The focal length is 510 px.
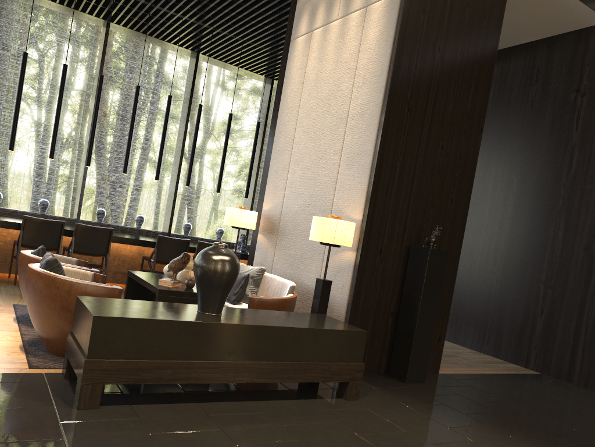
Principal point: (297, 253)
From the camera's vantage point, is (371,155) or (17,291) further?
(17,291)

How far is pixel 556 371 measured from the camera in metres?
5.98

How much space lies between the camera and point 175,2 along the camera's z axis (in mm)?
7067

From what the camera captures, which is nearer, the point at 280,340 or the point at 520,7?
the point at 280,340

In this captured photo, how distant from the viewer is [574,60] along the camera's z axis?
627cm

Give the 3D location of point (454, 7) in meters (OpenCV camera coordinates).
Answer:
(1.44, -2.25, 4.70)

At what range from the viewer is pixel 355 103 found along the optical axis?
15.9ft

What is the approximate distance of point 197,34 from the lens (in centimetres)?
810

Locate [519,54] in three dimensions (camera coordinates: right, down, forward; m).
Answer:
(2.99, -2.69, 6.95)

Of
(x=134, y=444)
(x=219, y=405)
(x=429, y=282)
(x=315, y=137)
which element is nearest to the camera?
(x=134, y=444)

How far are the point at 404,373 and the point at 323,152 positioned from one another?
2284 millimetres

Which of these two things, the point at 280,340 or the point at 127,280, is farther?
the point at 127,280

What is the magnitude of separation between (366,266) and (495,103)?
406 cm

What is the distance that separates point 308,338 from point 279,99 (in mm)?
3584

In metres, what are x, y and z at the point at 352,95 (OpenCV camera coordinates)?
(0.52, -1.51, 4.91)

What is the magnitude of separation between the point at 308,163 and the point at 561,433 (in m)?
3.35

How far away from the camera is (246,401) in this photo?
11.0 ft

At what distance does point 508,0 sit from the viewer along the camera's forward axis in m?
5.88

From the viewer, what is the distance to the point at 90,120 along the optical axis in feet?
27.0

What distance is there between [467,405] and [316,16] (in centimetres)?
428

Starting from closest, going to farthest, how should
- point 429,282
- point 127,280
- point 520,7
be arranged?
point 429,282 < point 127,280 < point 520,7

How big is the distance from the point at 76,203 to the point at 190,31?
331 cm

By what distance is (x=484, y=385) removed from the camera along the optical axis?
4980mm
